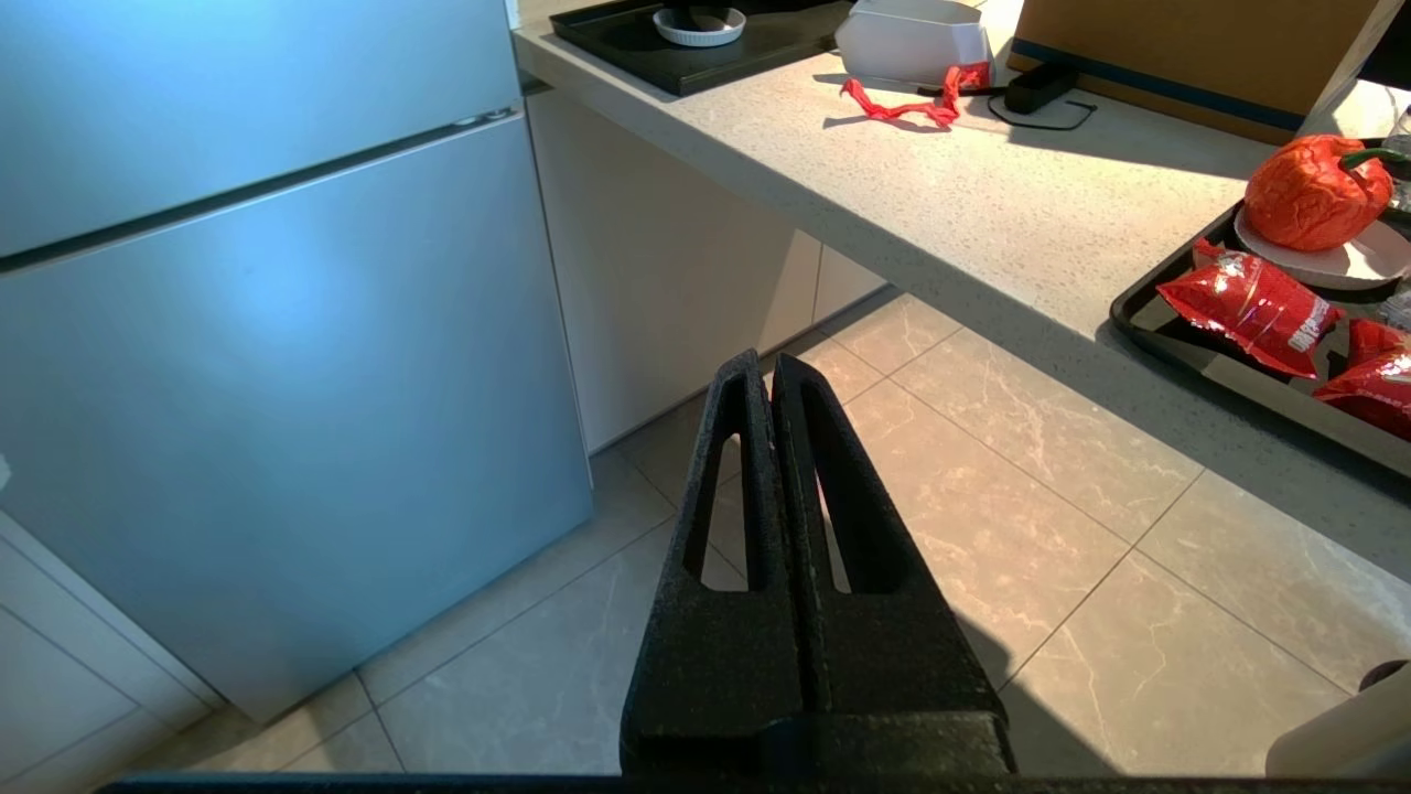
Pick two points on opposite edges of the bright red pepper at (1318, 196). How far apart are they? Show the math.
Actual span ≈ 8.7 cm
Edge pixels: (1303, 249), (1336, 136)
Span in the image = sqrt((1336 - 1303)^2 + (249 - 136)^2) = 118 px
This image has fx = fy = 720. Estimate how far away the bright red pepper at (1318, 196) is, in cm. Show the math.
Depth = focal length * actual span / span in the image = 720 * 8.7 / 118 = 53.1 cm
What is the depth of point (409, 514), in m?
1.06
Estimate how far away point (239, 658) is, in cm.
100.5
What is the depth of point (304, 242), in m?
0.75
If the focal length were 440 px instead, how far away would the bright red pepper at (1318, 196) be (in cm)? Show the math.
Depth = focal length * actual span / span in the image = 440 * 8.7 / 118 = 32.4 cm
